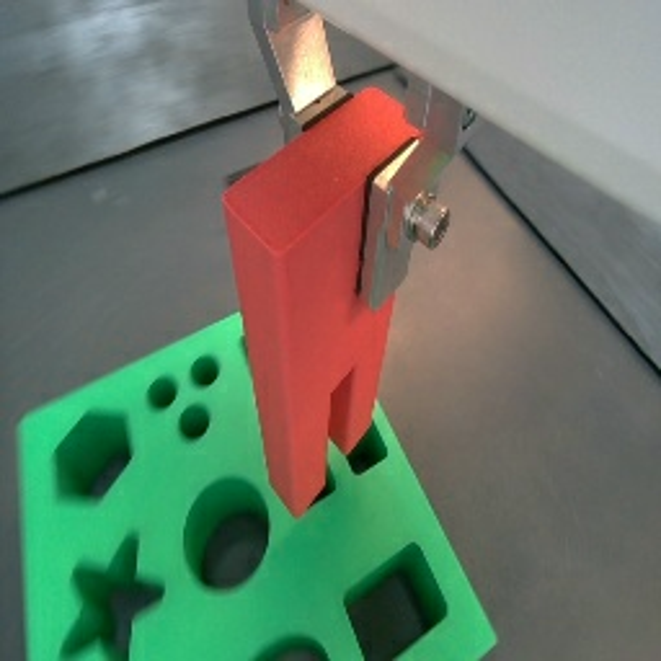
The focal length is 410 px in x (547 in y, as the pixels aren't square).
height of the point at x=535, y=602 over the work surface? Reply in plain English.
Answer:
It's 0.0 centimetres up.
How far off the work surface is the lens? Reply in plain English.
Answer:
It's 29.9 centimetres up.
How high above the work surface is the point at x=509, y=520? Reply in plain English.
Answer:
Its height is 0.0 centimetres.
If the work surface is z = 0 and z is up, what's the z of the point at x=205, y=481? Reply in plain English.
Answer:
It's 5.0 centimetres up.
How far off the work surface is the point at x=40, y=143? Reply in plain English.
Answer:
Its height is 2.5 centimetres.
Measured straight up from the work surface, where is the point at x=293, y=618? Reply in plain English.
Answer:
It's 5.1 centimetres up.
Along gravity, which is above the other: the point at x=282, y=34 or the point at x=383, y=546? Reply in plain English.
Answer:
It's the point at x=282, y=34.
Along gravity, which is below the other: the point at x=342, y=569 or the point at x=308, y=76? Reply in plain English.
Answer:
It's the point at x=342, y=569.
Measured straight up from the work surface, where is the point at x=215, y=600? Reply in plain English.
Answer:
It's 5.0 centimetres up.
